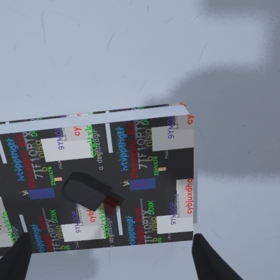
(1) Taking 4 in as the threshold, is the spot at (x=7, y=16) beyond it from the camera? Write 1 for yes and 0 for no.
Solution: 1
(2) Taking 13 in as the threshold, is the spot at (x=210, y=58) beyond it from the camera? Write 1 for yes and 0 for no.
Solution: 0
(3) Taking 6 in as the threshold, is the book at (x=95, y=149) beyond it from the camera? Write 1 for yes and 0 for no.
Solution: 1
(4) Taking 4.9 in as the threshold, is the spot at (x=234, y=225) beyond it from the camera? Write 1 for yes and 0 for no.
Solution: 1
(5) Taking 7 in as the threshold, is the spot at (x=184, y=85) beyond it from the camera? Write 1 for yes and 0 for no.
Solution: 1
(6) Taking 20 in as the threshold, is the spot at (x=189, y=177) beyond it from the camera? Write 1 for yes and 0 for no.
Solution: 0
